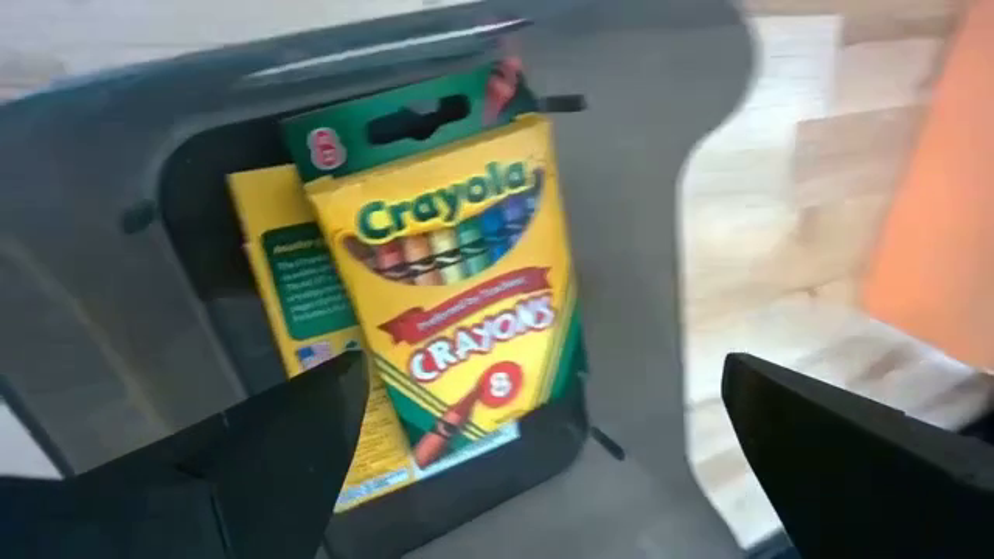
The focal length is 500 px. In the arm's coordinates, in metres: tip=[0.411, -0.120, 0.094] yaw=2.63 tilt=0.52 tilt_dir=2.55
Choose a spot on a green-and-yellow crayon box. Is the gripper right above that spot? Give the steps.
Green-and-yellow crayon box: at (443, 222)
Where the gripper would land: (443, 285)
Gap right in the picture: about 0.002 m
Gap up in the picture: about 0.019 m
Picture right, in the arm's axes = (cos(yaw), sin(yaw)) = (cos(2.63), sin(2.63)) = (-0.872, 0.490)
Picture up, in the arm's axes = (-sin(yaw), cos(yaw)) = (-0.490, -0.872)
Move = gap right * picture right + gap up * picture up = 0.002 * (-0.872, 0.490) + 0.019 * (-0.490, -0.872) = (-0.011, -0.016) m
Goal = tip + move = (0.411, -0.120) + (-0.011, -0.016) = (0.400, -0.136) m
Length of the move = sqrt((-0.011)^2 + (-0.016)^2) = 0.019 m
Lined up (within 0.02 m)? 0.019 < 0.02, so yes
